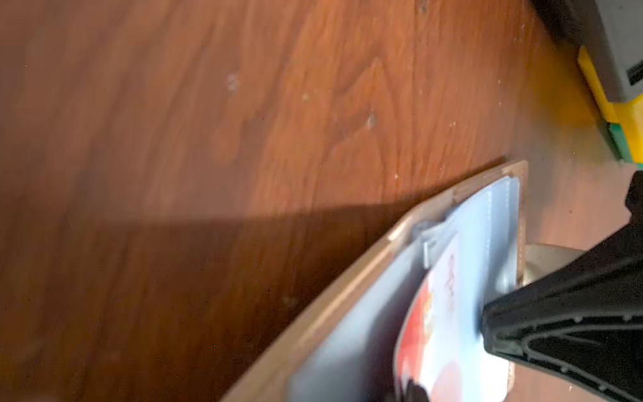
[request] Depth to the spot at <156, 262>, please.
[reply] roughly 75 millimetres
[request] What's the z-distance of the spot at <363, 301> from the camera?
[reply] roughly 100 millimetres
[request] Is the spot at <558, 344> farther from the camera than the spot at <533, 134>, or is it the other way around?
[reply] the spot at <533, 134>
